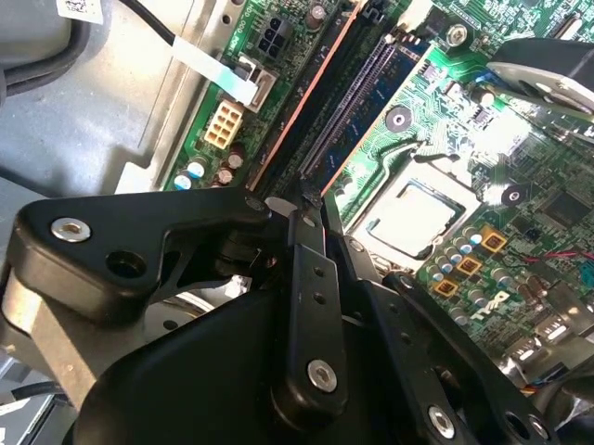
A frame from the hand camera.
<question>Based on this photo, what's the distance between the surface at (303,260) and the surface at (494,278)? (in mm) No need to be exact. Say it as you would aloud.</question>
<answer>one hundred sixty-four millimetres</answer>
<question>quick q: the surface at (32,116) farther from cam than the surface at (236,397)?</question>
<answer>yes</answer>
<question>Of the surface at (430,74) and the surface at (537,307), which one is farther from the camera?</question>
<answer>the surface at (537,307)</answer>
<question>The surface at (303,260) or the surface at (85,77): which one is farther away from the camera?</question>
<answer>the surface at (85,77)</answer>
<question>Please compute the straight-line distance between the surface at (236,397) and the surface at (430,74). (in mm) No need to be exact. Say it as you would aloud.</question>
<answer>one hundred forty-nine millimetres</answer>
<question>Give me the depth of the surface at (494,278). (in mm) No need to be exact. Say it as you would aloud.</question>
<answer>two hundred twelve millimetres</answer>
